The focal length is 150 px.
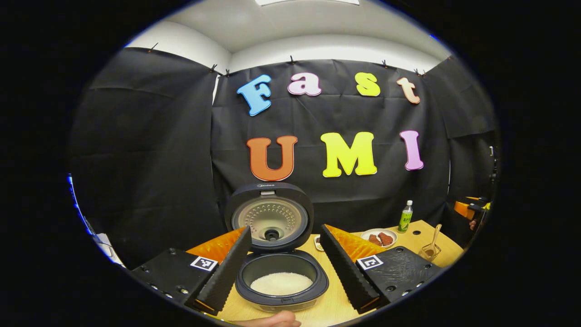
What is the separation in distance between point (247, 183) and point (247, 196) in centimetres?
61.3

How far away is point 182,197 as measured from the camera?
2.145 feet

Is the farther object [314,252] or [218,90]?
[218,90]

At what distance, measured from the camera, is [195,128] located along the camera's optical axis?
748 millimetres

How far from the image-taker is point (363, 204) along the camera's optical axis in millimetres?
775

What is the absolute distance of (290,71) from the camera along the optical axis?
84.8cm

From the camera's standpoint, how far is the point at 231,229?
0.310 metres

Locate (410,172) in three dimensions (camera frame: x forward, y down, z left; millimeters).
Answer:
(701, 47, -791)

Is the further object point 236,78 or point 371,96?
point 236,78

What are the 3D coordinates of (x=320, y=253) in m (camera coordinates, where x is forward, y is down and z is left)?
(0.531, 0.447, -0.136)

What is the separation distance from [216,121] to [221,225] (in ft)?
2.777

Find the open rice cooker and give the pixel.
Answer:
(281,281)

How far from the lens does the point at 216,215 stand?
85.2cm

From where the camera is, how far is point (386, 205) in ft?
2.436

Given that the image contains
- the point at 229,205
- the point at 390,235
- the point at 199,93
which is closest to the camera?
the point at 229,205

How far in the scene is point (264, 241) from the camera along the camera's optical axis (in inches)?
13.55

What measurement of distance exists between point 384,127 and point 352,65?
606 millimetres

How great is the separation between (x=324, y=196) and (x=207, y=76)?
1274 mm
